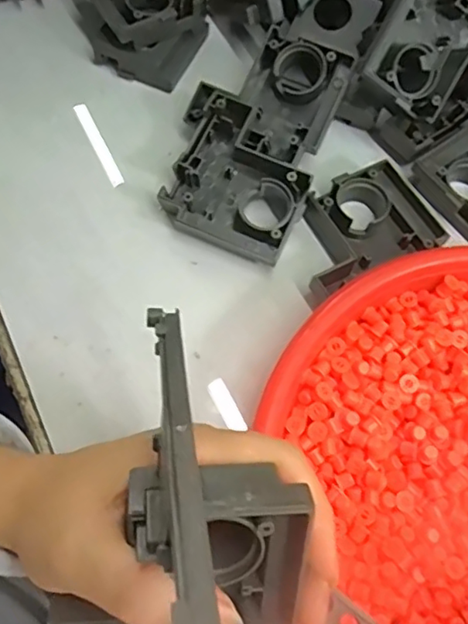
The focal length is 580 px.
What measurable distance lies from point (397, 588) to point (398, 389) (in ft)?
0.28

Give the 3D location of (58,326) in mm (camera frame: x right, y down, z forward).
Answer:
(-94, 8, 311)

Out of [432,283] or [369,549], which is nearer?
[369,549]

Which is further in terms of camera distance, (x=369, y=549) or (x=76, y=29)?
(x=76, y=29)

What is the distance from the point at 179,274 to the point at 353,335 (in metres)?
0.10

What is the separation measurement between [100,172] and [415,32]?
0.21 metres

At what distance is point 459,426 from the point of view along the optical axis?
0.28m

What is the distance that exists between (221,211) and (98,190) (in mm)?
76

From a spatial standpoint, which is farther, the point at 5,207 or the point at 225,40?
the point at 225,40

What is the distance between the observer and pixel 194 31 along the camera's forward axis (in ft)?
1.24

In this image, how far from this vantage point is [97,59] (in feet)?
1.25

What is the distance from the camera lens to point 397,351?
0.29 m

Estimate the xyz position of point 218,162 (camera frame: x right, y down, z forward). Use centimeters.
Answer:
(-0.9, -9.0, 34.7)

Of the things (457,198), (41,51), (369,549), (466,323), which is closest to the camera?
(369,549)

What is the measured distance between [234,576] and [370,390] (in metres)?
0.12

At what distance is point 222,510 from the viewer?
17.5 cm

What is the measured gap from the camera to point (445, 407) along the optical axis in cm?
28.4

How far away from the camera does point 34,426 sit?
30.0 cm

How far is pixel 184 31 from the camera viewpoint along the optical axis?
371 mm

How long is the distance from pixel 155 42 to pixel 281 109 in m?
0.09

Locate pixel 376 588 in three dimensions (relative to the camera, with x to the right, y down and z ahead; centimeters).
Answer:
(6.1, 11.8, 25.9)

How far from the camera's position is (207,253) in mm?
335

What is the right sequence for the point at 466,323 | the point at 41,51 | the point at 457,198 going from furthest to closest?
the point at 41,51, the point at 457,198, the point at 466,323
